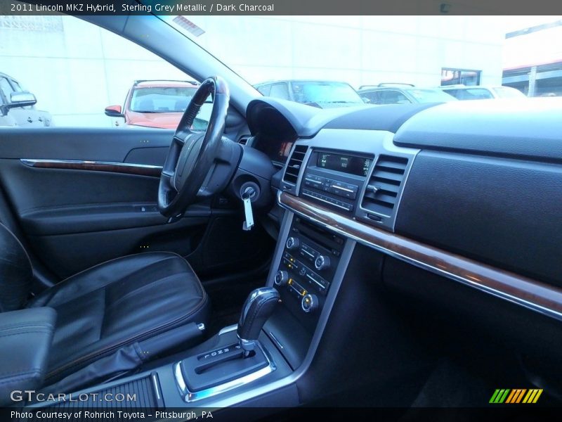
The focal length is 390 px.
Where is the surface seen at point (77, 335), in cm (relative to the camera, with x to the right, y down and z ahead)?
(-65, 40, 125)

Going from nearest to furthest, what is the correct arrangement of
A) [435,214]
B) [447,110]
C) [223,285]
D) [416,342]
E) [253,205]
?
[435,214]
[447,110]
[416,342]
[253,205]
[223,285]

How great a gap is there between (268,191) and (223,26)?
175 cm

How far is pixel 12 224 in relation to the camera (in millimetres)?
1746

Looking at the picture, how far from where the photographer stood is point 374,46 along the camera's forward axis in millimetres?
3850

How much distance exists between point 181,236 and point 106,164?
0.50 metres

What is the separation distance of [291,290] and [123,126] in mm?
1496

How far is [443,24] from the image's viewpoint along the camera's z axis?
7.55ft

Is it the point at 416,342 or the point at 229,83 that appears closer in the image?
the point at 416,342

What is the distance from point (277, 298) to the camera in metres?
1.22

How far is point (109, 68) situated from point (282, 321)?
3.45 meters

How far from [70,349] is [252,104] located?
3.79 ft

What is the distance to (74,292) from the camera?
1.52 metres

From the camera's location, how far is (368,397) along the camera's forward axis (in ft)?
4.06

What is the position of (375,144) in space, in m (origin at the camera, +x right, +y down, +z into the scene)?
(0.27, -0.19, 1.12)

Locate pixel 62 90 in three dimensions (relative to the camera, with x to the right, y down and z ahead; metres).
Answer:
(-2.12, -1.17, 3.78)

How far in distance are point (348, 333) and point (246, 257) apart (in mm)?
1047

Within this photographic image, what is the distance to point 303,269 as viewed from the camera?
4.32ft

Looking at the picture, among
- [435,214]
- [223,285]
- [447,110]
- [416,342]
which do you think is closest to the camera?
[435,214]

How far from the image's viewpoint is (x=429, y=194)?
3.00ft

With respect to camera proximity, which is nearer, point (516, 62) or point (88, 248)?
point (516, 62)

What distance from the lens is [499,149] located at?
2.65ft

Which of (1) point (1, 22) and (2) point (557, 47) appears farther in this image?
(1) point (1, 22)
